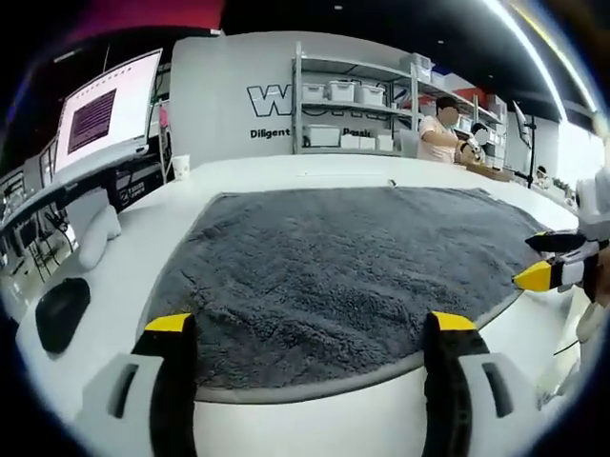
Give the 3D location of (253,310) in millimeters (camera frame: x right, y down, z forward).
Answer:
(-37, 55, 122)

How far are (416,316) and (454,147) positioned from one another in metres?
1.631

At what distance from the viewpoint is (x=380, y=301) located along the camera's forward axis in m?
0.128

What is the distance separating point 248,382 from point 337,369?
0.047 m

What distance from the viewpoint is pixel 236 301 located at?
12.9 cm

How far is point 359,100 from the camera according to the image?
2004mm

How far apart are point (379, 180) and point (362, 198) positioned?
0.177 meters

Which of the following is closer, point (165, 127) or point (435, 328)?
point (435, 328)

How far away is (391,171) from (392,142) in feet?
7.613

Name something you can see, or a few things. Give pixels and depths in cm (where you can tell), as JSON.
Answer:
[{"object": "person", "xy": [443, 133], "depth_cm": 120.4}, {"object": "monitor", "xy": [100, 114]}, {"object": "white table", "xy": [124, 257]}, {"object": "black mouse", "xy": [59, 312]}, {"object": "dark grey fluffy towel", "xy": [343, 271], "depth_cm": 15.9}]

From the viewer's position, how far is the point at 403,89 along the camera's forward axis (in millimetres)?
2441

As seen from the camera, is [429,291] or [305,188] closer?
[429,291]

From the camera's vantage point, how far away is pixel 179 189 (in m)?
0.452

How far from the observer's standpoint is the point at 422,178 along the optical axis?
0.533m

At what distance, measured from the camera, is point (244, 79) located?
204.1 cm

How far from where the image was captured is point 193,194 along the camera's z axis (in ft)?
1.278

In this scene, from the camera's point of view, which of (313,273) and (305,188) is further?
(305,188)

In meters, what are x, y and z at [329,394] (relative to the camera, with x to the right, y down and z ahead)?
(0.010, 0.080, 0.072)
